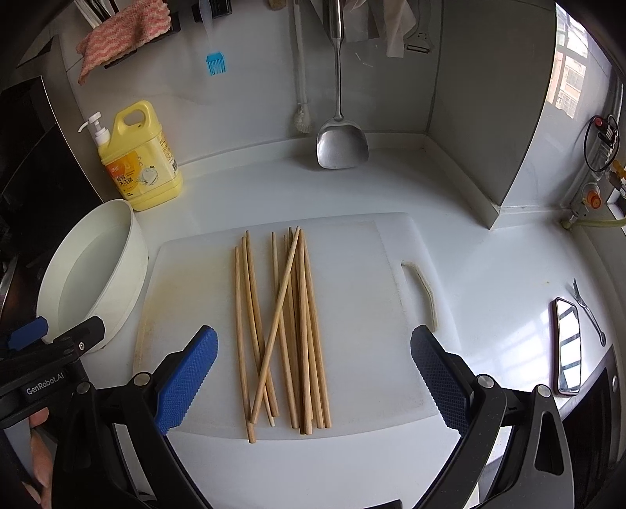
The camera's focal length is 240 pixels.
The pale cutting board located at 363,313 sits 0.255 m from the camera.
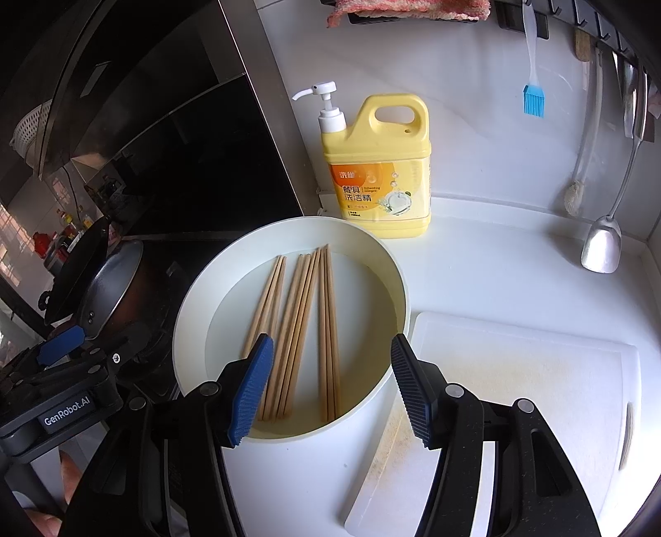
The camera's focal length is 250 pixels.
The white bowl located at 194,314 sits 0.320 m from the camera.
